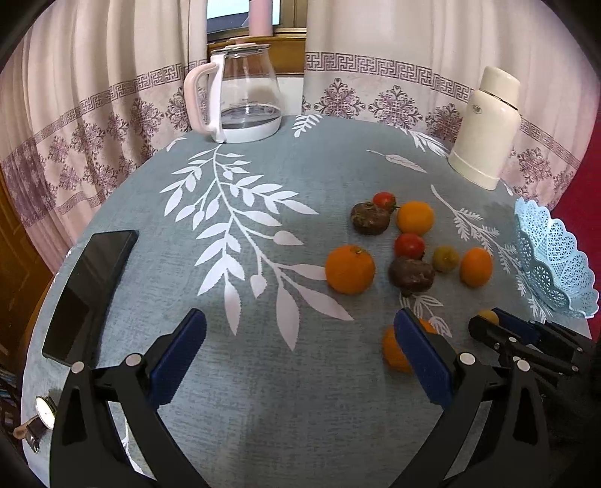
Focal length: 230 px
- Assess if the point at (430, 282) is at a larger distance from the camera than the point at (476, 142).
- no
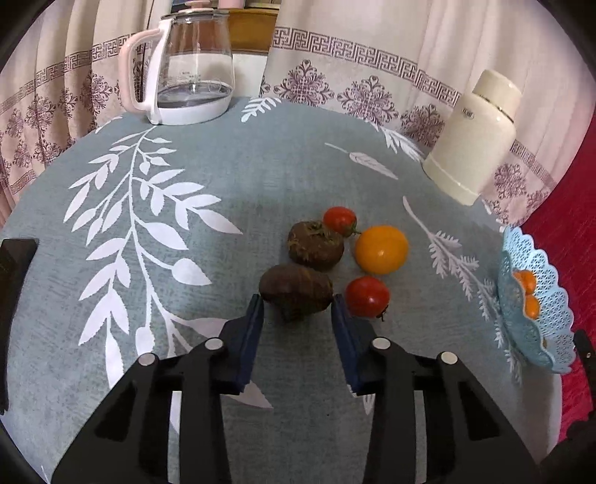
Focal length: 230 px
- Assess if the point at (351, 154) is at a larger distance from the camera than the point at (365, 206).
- yes
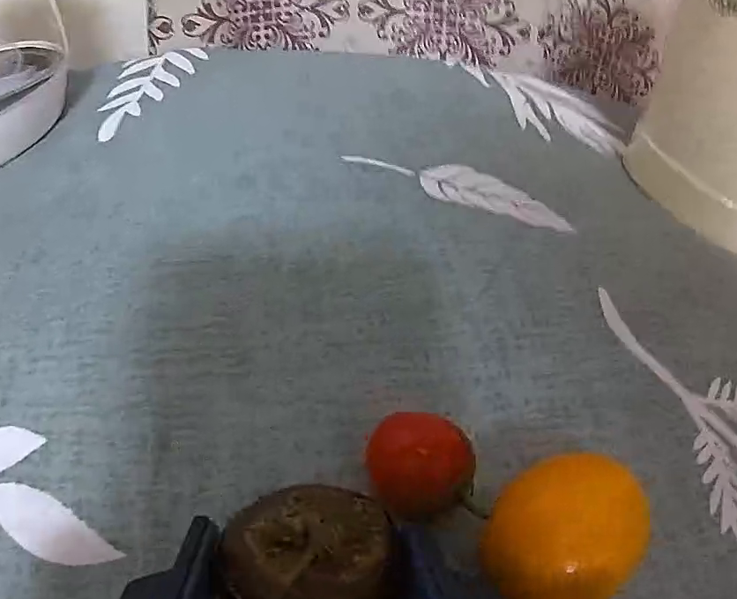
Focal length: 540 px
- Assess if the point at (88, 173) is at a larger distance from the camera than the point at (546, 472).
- yes
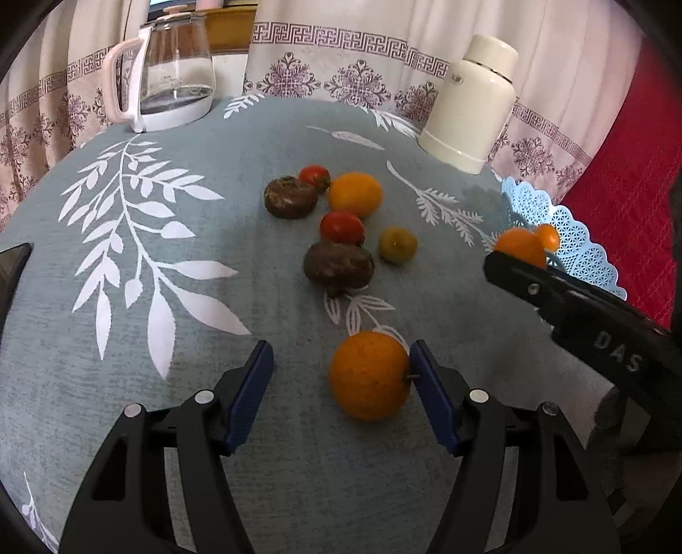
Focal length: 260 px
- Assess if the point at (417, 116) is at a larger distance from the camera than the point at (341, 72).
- yes
